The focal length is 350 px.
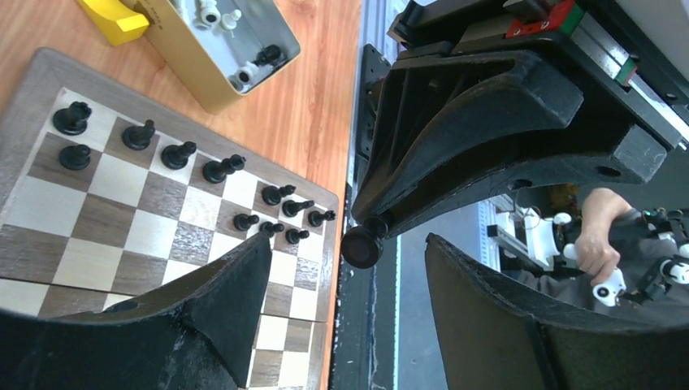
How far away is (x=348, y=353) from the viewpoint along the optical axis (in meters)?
0.42

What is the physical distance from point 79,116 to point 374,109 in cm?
38.6

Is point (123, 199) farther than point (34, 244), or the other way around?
point (123, 199)

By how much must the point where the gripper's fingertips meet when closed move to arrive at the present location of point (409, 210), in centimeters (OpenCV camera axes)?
(3.0, -1.1, 2.1)

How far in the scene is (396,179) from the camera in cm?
15.3

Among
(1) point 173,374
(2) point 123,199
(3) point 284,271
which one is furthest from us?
(3) point 284,271

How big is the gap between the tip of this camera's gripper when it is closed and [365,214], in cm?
2.8

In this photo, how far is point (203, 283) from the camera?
89 mm

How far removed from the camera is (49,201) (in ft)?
0.69

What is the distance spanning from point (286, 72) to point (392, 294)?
13.07 inches

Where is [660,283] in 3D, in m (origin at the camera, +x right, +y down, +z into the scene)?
(0.693, 0.192, 0.778)

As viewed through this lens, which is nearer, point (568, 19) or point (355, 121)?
point (568, 19)

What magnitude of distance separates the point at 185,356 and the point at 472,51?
115 mm

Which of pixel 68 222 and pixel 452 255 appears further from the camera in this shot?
pixel 68 222

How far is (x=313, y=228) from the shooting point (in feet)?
1.24

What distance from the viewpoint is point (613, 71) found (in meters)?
0.09

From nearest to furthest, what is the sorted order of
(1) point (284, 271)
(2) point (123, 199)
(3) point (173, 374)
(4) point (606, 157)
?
(3) point (173, 374), (4) point (606, 157), (2) point (123, 199), (1) point (284, 271)

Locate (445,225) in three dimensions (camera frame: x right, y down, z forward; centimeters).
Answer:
(18.2, 5.2, 67.6)

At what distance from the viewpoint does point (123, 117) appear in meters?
0.25

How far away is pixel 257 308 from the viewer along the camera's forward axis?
12.6 cm

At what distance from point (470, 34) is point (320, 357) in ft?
1.07

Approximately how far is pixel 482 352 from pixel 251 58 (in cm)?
37.9

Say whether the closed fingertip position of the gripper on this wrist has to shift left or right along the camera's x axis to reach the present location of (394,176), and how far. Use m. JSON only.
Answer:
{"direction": "right", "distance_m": 0.020}

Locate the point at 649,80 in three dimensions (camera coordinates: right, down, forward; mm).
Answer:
(86, -34, 99)

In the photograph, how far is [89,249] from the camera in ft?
0.73

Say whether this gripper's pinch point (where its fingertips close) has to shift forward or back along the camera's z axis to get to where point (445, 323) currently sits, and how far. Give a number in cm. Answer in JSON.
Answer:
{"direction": "back", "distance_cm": 3.5}

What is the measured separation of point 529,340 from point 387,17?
27.07 inches
